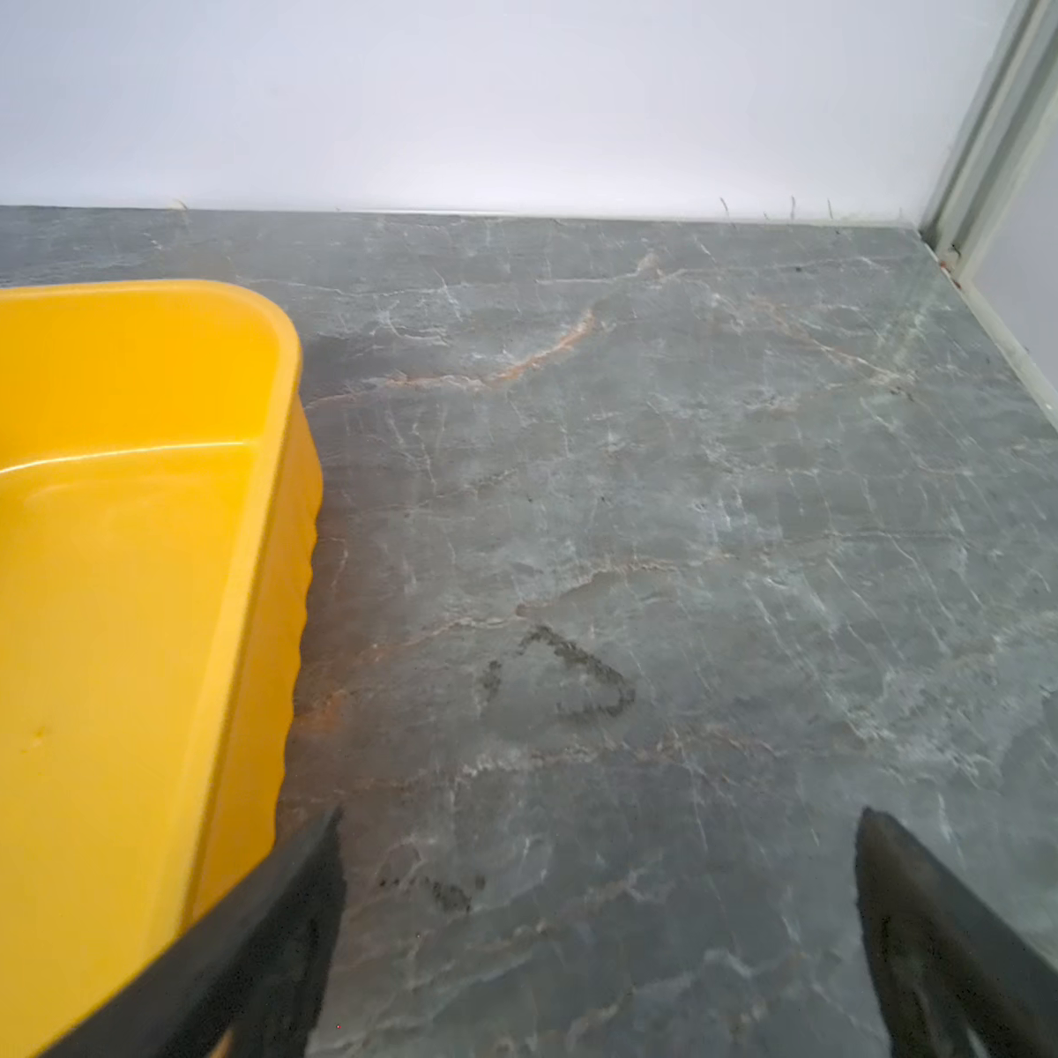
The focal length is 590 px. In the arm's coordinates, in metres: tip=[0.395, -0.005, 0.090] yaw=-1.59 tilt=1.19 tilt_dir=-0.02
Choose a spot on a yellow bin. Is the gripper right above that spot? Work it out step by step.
Yellow bin: pixel (33, 479)
Going straight down, the gripper lands at: (586, 929)
Offset right in the picture: about -0.211 m
Offset up in the picture: about 0.133 m
Picture right, in the arm's axes = (cos(yaw), sin(yaw)) = (cos(-1.59), sin(-1.59)) = (-0.019, -1.000)
Picture up, in the arm's axes = (-sin(yaw), cos(yaw)) = (1.000, -0.019)
Move = offset right * picture right + offset up * picture up = -0.211 * (-0.019, -1.000) + 0.133 * (1.000, -0.019) = (0.137, 0.208) m
Target = tip + move = (0.395, -0.005) + (0.137, 0.208) = (0.532, 0.203) m
Length of the move = sqrt(0.137^2 + 0.208^2) = 0.249 m
Lined up (within 0.02 m)? 0.249 >= 0.02, so no
